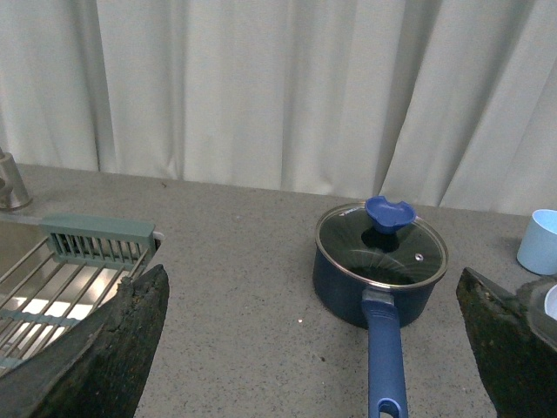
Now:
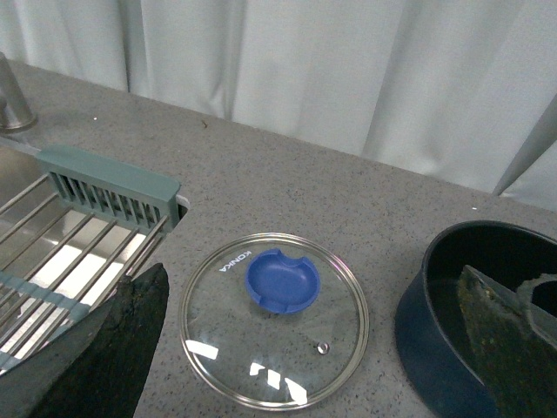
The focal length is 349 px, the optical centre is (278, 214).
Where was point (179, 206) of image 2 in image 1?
[156, 240]
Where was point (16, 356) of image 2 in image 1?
hidden
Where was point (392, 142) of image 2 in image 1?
[299, 176]
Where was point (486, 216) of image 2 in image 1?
hidden
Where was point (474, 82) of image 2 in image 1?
[337, 130]
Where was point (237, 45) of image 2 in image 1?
[181, 127]
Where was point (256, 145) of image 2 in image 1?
[204, 193]
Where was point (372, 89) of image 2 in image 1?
[277, 143]
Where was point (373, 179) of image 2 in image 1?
[291, 203]
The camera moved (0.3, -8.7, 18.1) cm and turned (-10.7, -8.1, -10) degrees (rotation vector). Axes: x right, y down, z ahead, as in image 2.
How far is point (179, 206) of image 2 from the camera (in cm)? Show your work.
In image 1: (156, 240)
Lens distortion: small
Without the rotation = (156, 240) rotated by (10.7, 8.1, 10) degrees = (211, 158)
Disparity in y = 158 − 206 = -48 px
Pixels from centre = 158 − 214 = -56 px
Depth = (focal length × move down − pixels from centre × move ahead) / disparity = (349 × (-8.7) − (-56) × 18.1) / (-48) = (-3036.3 − (-1013.6)) / (-48) = -2022.7 / (-48) = 42.1 cm
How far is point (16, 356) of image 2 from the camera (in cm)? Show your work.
In image 1: hidden, so can't triangulate
Depth ≈ 32.9 cm
